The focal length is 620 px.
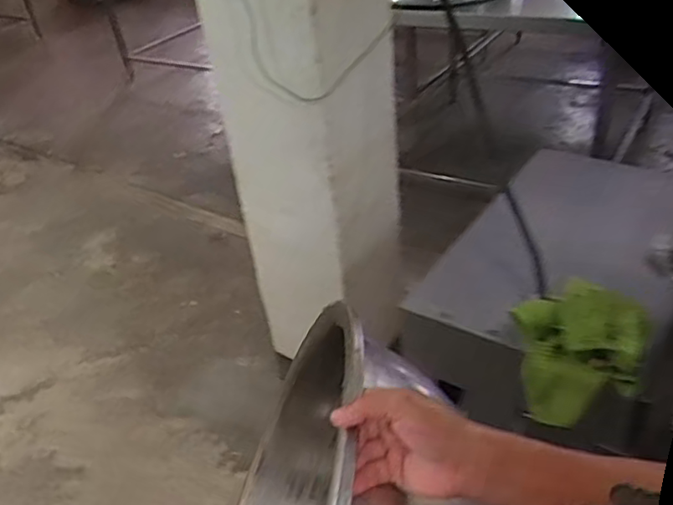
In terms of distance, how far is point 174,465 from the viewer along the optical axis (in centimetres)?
178.2

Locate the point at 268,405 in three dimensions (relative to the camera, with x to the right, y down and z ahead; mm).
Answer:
(-223, 503, 2023)

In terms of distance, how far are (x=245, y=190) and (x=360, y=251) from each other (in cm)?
34.1

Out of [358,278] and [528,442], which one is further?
[358,278]

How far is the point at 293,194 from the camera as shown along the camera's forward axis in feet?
4.796

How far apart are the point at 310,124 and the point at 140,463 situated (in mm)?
1124

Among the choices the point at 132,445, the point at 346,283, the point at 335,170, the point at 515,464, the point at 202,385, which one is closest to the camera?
the point at 515,464

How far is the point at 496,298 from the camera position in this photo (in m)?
1.407

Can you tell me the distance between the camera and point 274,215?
5.059 feet

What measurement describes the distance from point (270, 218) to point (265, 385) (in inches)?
29.54

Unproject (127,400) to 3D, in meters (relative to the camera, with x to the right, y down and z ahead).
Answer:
(-0.656, 0.464, 1.942)

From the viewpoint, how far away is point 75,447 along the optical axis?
182.2 centimetres

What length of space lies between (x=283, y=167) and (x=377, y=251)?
41.2cm

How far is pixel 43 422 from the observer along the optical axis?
1931mm

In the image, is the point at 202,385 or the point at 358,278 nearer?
the point at 358,278

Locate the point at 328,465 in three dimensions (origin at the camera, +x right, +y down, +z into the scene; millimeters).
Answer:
(-11, 302, 876)

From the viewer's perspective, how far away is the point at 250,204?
5.019 feet

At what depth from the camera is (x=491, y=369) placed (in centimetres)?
165.7

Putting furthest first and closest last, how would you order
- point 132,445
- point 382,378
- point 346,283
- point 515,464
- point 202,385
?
point 202,385 > point 132,445 > point 346,283 > point 382,378 > point 515,464

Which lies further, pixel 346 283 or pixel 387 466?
pixel 346 283

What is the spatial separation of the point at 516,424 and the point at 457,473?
35.21 inches

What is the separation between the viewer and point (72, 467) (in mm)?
1772

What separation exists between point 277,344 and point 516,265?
32.51 inches
